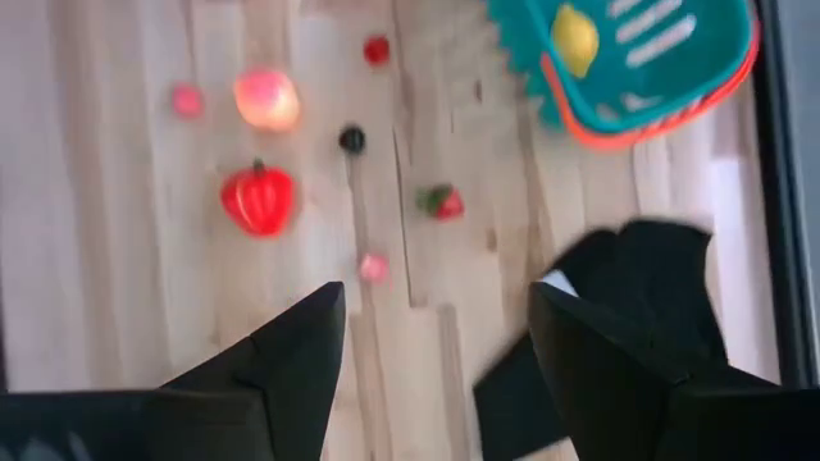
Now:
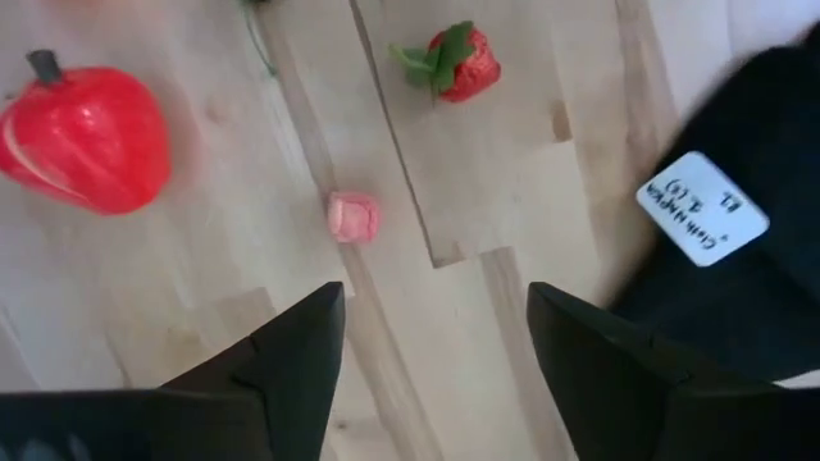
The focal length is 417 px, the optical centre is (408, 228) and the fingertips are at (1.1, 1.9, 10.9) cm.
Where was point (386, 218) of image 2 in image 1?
[390, 273]
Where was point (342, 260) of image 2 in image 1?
[360, 291]
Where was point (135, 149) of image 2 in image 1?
[278, 208]
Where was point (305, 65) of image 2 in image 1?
[367, 187]
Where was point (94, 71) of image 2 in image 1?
[273, 169]
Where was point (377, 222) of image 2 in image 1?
[384, 273]
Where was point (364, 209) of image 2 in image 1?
[379, 265]
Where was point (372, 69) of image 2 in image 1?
[399, 195]
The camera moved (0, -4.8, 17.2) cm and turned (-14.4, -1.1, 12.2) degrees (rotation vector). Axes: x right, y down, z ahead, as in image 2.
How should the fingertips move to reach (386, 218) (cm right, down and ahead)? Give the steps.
Match in image 1: (390, 273)
Lens distortion: small
Without the rotation = (390, 273) rotated by (14.4, 1.1, -12.2) degrees = (397, 170)
Disparity in y = 170 - 218 = -48 px
Pixels from centre = 170 - 228 = -58 px
Depth = (focal length × move down - pixels from centre × move ahead) / disparity = (417 × (-4.8) - (-58) × 17.2) / (-48) = (-2001.6 - (-997.6)) / (-48) = -1004 / (-48) = 20.9 cm
Right of the camera = (x - centre x) × depth / focal length = (386 - 408) × 20.9 / 417 = -1.1 cm
Down from the camera = (y - centre y) × depth / focal length = (218 - 228) × 20.9 / 417 = -0.5 cm
From the fingertips = (right, down, depth) - fingertips = (-1.1, -0.5, 20.9) - (1.1, 1.9, 10.9) = (-2.2, -2.4, 10.0) cm
Between the fingers? no
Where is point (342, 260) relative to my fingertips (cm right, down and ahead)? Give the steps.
Match in image 1: (360, 291)
Lens distortion: small
Without the rotation = (360, 291) rotated by (14.4, 1.1, -12.2) degrees = (372, 194)
Disparity in y = 194 - 260 = -66 px
Pixels from centre = 194 - 228 = -34 px
Depth = (focal length × move down - pixels from centre × move ahead) / disparity = (417 × (-4.8) - (-34) × 17.2) / (-66) = (-2001.6 - (-584.8)) / (-66) = -1416.8 / (-66) = 21.5 cm
Right of the camera = (x - centre x) × depth / focal length = (342 - 408) × 21.5 / 417 = -3.4 cm
Down from the camera = (y - centre y) × depth / focal length = (260 - 228) × 21.5 / 417 = 1.6 cm
From the fingertips = (right, down, depth) - fingertips = (-3.4, 1.6, 21.5) - (1.1, 1.9, 10.9) = (-4.5, -0.3, 10.6) cm
Between the fingers? no
